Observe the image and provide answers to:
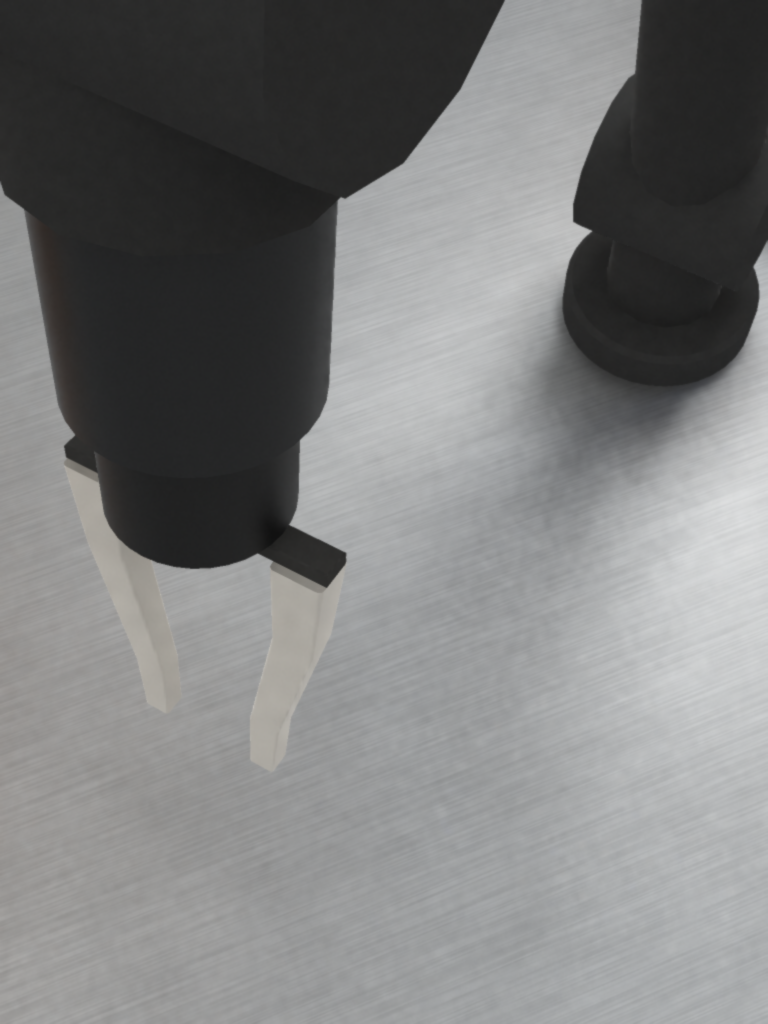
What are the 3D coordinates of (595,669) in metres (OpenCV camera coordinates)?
(0.134, 0.100, 0.812)

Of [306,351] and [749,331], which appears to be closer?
[306,351]

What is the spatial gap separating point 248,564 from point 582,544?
22.3 centimetres

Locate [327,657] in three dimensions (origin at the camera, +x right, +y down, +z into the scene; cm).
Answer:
(-3.6, 9.3, 82.1)

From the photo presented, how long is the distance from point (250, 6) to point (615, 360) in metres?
0.738

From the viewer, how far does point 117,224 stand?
24.9 centimetres

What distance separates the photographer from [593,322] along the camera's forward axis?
2.937 ft

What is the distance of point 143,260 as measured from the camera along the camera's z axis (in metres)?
0.260

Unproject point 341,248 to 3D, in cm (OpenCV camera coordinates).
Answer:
(-3.2, -20.1, 97.7)

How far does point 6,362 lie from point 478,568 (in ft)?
1.244

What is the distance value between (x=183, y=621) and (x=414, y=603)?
0.495 ft

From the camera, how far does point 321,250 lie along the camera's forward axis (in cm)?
28.4

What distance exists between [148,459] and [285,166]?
4.45 inches

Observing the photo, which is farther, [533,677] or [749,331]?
[749,331]

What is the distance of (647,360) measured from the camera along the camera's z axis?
88.3 cm

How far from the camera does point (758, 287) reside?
0.910 metres

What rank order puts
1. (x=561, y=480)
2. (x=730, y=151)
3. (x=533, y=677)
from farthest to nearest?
1. (x=561, y=480)
2. (x=533, y=677)
3. (x=730, y=151)

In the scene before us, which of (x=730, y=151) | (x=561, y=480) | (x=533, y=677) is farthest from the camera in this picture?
(x=561, y=480)

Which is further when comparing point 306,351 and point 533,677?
point 533,677

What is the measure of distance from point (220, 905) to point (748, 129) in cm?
53.4

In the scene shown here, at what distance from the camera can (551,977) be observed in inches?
28.58

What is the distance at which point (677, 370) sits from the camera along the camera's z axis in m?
0.889

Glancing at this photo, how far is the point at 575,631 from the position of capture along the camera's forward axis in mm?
824
